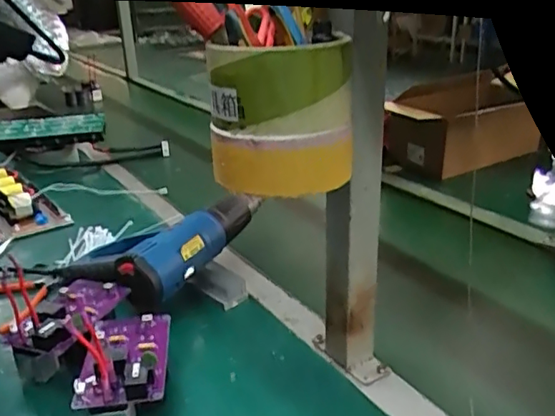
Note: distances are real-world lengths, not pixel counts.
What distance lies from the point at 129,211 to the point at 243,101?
0.708 meters

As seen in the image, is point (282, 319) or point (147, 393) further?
point (282, 319)

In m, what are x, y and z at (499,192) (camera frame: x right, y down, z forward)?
(0.442, -0.031, 1.129)

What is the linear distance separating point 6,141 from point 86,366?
78.2 centimetres

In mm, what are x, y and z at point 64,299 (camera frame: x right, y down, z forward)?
(-258, 111, 689)

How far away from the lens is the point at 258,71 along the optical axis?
1.393 ft

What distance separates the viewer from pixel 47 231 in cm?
100.0

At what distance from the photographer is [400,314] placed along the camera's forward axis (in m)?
0.754

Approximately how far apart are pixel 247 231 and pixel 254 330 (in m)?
0.236

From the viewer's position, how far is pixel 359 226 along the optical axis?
584 millimetres

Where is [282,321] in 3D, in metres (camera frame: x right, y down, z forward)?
(0.006, 0.147, 0.736)

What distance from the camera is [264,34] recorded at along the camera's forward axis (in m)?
0.534

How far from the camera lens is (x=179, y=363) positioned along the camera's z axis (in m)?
0.669

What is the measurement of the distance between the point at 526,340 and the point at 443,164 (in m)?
0.585

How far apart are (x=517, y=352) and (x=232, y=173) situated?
0.425 metres

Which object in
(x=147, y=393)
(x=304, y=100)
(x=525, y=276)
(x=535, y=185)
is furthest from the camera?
(x=535, y=185)

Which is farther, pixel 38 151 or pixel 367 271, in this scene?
pixel 38 151

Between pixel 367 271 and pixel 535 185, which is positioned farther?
pixel 535 185

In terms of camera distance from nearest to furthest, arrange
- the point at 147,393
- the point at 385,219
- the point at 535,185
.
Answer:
the point at 147,393 < the point at 385,219 < the point at 535,185

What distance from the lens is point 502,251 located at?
0.932m

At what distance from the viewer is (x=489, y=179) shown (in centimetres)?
116.5

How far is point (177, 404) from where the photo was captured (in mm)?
608

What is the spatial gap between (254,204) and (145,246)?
20.3cm
